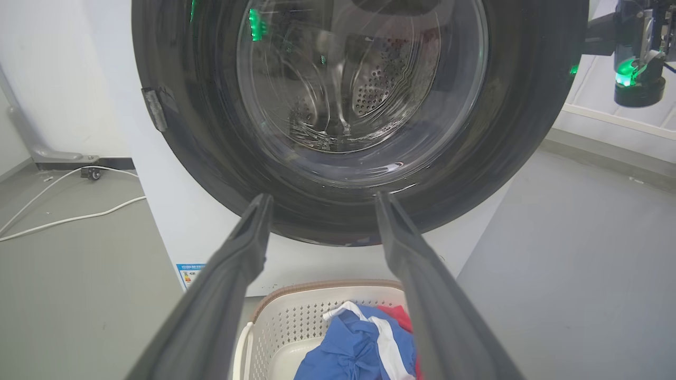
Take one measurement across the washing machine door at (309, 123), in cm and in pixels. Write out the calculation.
Real span ~ 47.9 cm
Endpoints: (154, 123), (553, 123)
Span in the image = 553 - 154 = 399 px
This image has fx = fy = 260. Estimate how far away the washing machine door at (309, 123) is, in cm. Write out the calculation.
Distance from the camera = focal length * real span / span in the image = 260 * 47.9 / 399 = 31.2 cm
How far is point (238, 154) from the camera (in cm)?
34.1
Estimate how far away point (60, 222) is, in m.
0.725
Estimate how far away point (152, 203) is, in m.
0.390
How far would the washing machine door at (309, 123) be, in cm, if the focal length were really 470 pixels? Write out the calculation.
Distance from the camera = focal length * real span / span in the image = 470 * 47.9 / 399 = 56.4 cm
